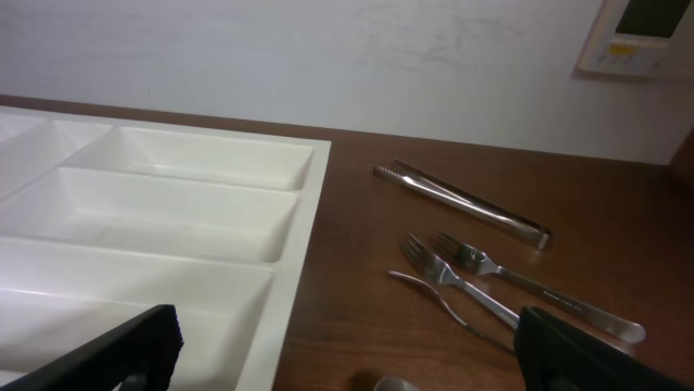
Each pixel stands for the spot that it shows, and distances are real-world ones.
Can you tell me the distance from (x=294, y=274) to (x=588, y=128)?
588 millimetres

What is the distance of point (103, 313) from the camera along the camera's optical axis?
0.263m

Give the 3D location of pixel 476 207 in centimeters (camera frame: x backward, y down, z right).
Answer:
(-42.4, 1.7, 16.0)

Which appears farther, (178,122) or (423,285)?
(178,122)

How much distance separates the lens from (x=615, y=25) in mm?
498

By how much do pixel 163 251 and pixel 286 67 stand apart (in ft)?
1.179

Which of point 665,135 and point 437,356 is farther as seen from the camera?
point 665,135

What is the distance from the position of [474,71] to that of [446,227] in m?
0.291

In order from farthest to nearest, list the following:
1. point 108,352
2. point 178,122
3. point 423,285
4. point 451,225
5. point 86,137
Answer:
1. point 178,122
2. point 86,137
3. point 451,225
4. point 423,285
5. point 108,352

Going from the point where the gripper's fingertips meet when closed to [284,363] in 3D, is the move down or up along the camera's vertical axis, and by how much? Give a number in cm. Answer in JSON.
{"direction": "down", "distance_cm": 8.4}

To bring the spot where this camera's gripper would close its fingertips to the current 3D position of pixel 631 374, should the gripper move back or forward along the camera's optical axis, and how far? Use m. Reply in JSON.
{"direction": "back", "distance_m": 0.035}

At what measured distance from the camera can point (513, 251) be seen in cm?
37.6

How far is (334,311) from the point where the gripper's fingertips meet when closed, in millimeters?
204

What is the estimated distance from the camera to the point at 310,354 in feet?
0.837

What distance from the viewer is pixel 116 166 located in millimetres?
414

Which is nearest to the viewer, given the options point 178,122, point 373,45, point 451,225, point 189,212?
point 189,212

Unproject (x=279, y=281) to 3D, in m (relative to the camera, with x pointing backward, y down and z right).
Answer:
(-0.242, 0.060, -0.045)

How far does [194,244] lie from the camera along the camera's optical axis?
0.335m

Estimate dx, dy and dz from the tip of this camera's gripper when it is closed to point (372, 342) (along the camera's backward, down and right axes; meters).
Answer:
(-0.172, 0.078, 0.022)

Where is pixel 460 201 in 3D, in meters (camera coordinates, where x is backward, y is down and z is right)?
(-0.434, 0.009, 0.144)

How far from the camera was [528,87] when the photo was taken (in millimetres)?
560

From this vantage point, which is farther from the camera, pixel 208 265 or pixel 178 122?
pixel 178 122

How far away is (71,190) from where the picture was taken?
35.0cm

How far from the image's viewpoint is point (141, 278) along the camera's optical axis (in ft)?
0.859

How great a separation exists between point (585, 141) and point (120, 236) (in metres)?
0.697

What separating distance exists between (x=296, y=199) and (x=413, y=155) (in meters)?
0.272

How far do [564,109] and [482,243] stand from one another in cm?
34.7
